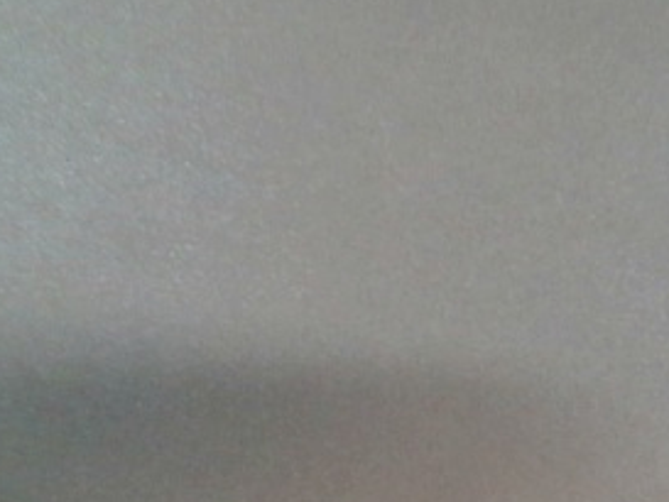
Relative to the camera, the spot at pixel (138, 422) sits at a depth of 7.1 inches.
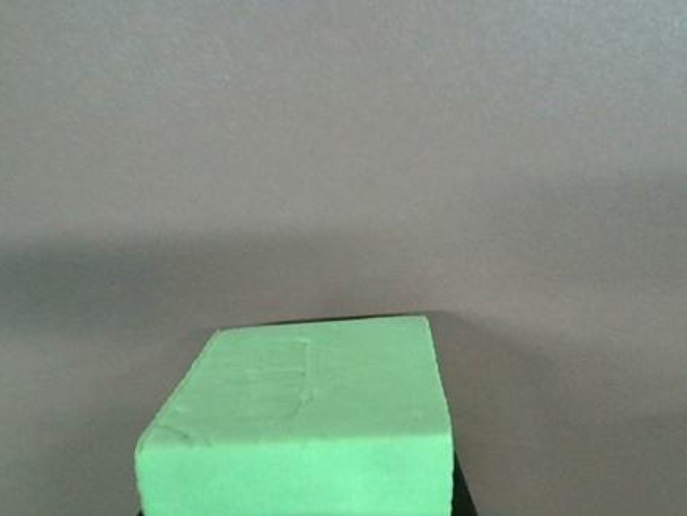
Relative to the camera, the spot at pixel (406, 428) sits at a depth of 4.7 inches.
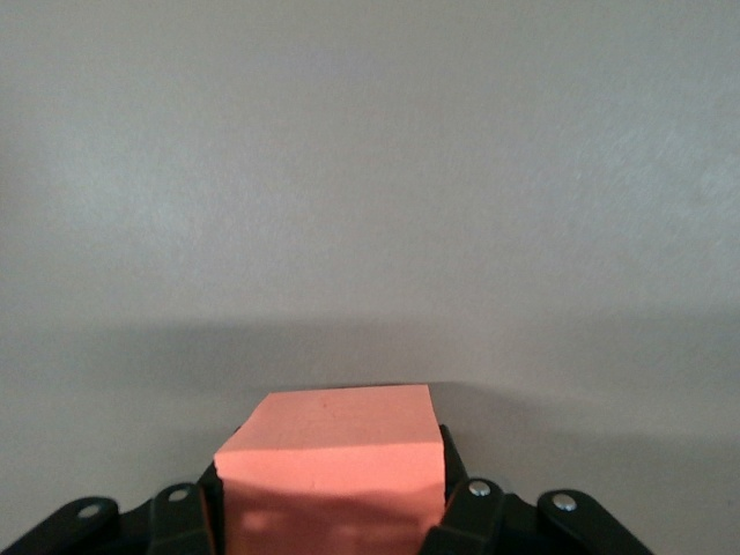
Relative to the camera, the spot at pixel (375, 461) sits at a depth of 4.5 inches.
